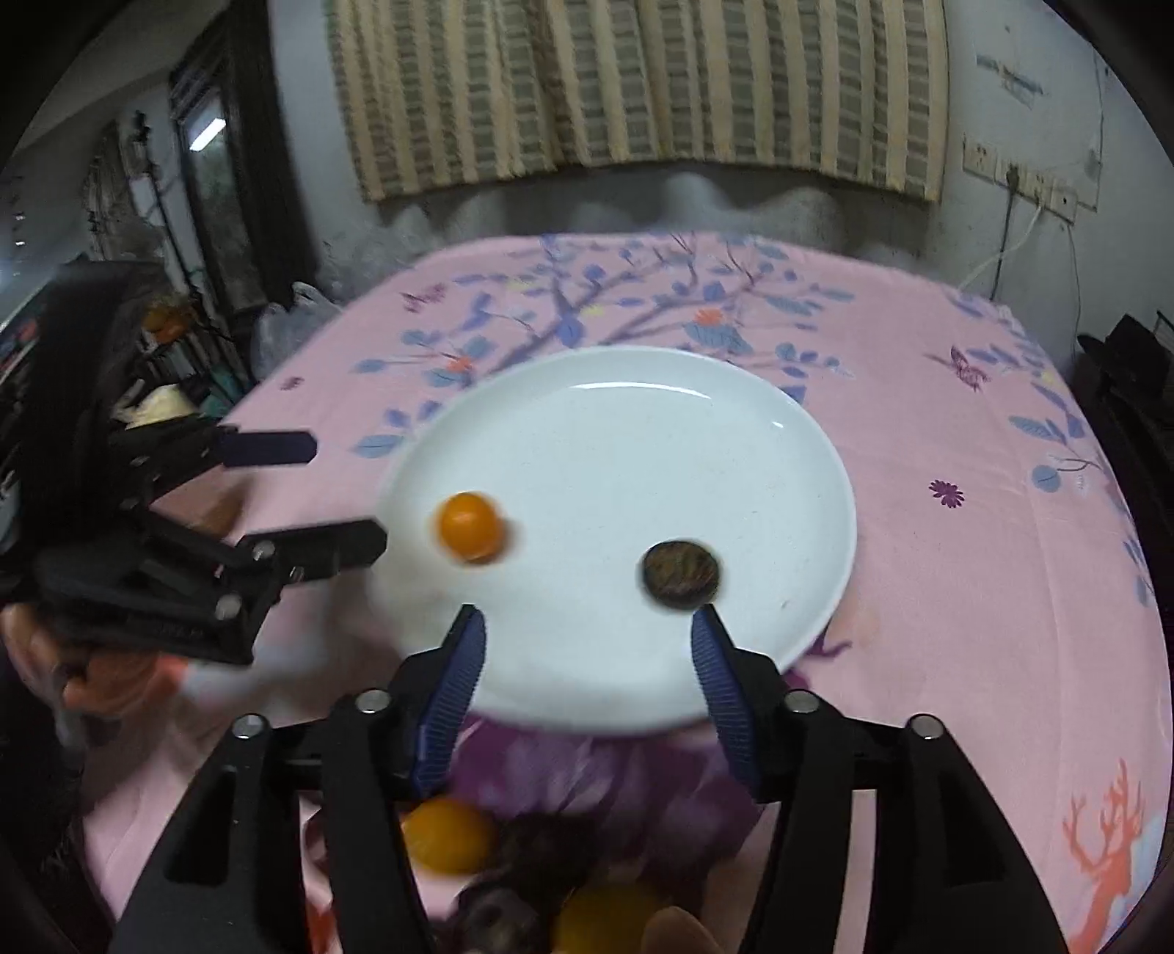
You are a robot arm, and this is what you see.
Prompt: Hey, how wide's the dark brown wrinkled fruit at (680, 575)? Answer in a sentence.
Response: The width across the dark brown wrinkled fruit at (680, 575) works out to 3.7 cm.

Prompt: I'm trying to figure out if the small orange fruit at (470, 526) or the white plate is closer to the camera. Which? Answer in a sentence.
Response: Measured from the camera, the closer of the small orange fruit at (470, 526) and the white plate is the small orange fruit.

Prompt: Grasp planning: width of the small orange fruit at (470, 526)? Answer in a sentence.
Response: The small orange fruit at (470, 526) measures 3.8 cm across.

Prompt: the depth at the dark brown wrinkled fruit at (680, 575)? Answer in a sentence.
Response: The dark brown wrinkled fruit at (680, 575) is at a depth of 19.4 cm.

